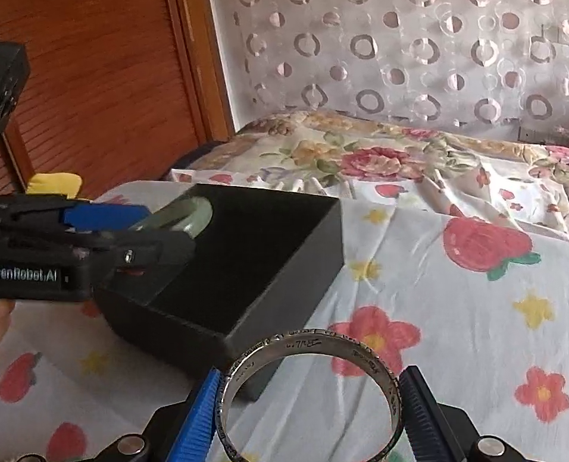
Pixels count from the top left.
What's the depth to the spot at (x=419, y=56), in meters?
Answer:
approximately 1.67 meters
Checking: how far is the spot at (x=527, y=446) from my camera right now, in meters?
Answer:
approximately 0.13 meters
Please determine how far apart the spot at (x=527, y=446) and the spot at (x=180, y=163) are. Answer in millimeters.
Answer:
approximately 1248 millimeters
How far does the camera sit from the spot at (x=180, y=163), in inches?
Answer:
approximately 48 inches
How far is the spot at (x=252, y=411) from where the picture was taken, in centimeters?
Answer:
approximately 18 centimeters
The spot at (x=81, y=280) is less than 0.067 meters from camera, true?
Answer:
nope
